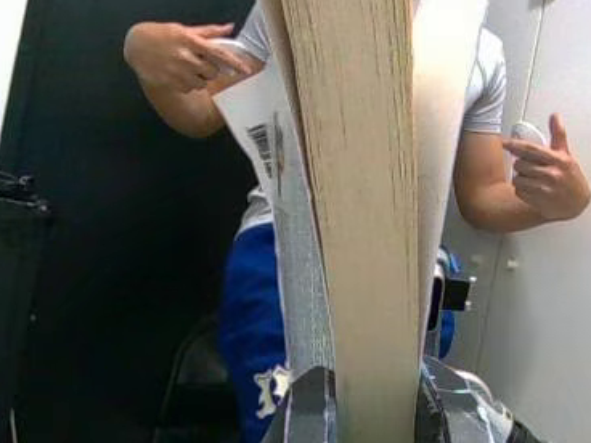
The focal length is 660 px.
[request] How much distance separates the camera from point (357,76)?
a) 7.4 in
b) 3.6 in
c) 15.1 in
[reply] b
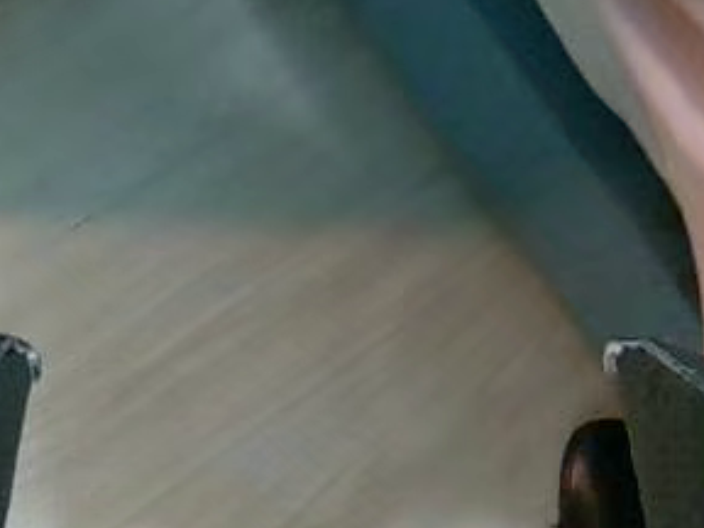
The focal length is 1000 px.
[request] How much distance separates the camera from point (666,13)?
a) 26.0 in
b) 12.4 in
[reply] b
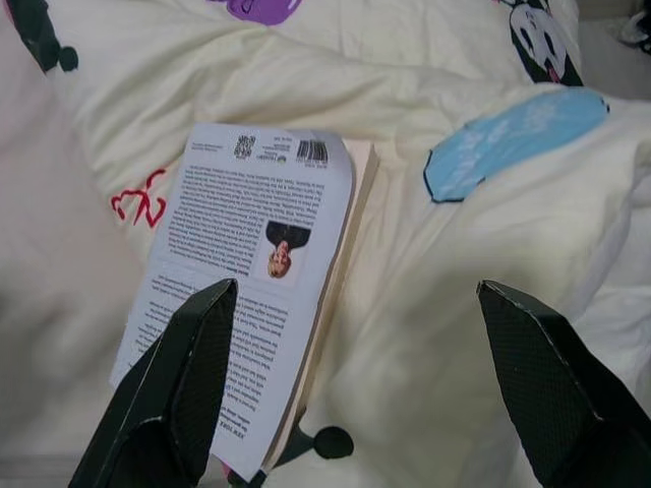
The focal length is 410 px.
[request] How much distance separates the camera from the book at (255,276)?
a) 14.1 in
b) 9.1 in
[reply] b
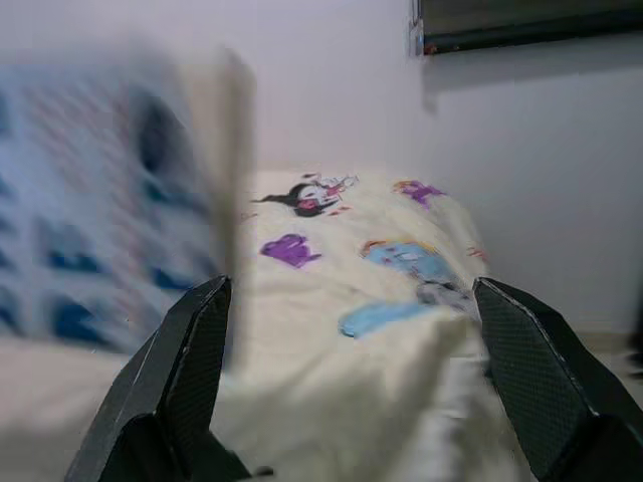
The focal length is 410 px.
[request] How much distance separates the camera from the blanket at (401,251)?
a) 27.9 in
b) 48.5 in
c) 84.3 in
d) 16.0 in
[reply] a
